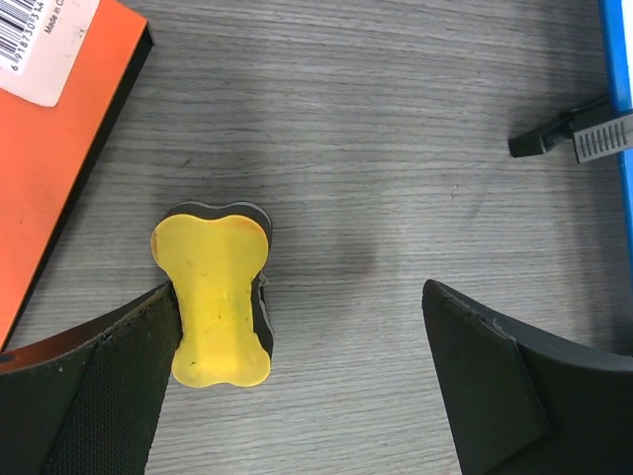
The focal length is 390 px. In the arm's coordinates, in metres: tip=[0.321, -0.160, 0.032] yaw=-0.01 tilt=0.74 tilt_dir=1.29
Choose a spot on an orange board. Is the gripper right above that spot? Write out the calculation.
Orange board: pixel (49, 143)
Where the gripper would land: (298, 274)
Error right in the picture ≈ -0.084 m
Error up in the picture ≈ 0.052 m
Picture right, in the arm's axes = (cos(yaw), sin(yaw)) = (cos(-0.01), sin(-0.01)) = (1.000, -0.010)
Picture up, in the arm's axes = (-sin(yaw), cos(yaw)) = (0.010, 1.000)
Move = error right · picture right + error up · picture up = -0.084 · (1.000, -0.010) + 0.052 · (0.010, 1.000) = (-0.083, 0.053) m
New position = tip + move = (0.321, -0.160) + (-0.083, 0.053) = (0.238, -0.107) m
Distance to move = √((-0.083)² + 0.053²) = 0.098 m
Lined up (within 0.02 m)? 0.098 ≥ 0.02, so no
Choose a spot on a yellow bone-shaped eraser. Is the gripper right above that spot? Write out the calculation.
Yellow bone-shaped eraser: pixel (212, 249)
Where the gripper would land: (298, 274)
Error right in the picture ≈ -0.035 m
Error up in the picture ≈ 0.019 m
Picture right, in the arm's axes = (cos(yaw), sin(yaw)) = (cos(-0.01), sin(-0.01)) = (1.000, -0.010)
Picture up, in the arm's axes = (-sin(yaw), cos(yaw)) = (0.010, 1.000)
Move = error right · picture right + error up · picture up = -0.035 · (1.000, -0.010) + 0.019 · (0.010, 1.000) = (-0.035, 0.019) m
New position = tip + move = (0.321, -0.160) + (-0.035, 0.019) = (0.286, -0.141) m
Distance to move = √((-0.035)² + 0.019²) = 0.040 m
Lined up (within 0.02 m)? 0.040 ≥ 0.02, so no
